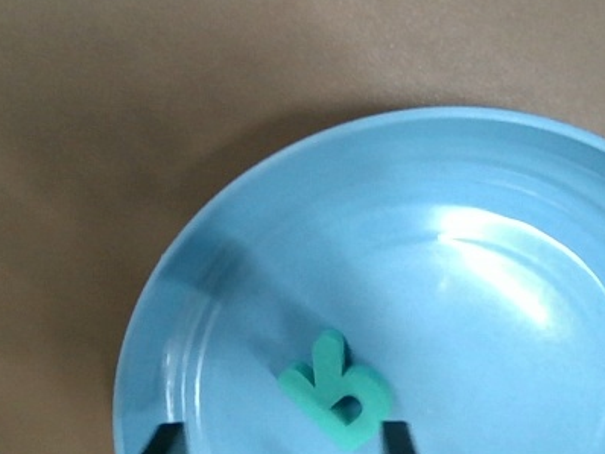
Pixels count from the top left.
Looking at this photo, what's the depth of the blue plate seen at (x=561, y=325) (centimeters)?
Approximately 17.9 cm.
I want to know how far the surface at (x=228, y=104) is from the camera. In centimeters, please.
It's roughly 18.1 cm from the lens.
What's the distance to the surface at (x=528, y=254) from the camera position (centimeters)?
About 17.6 cm.
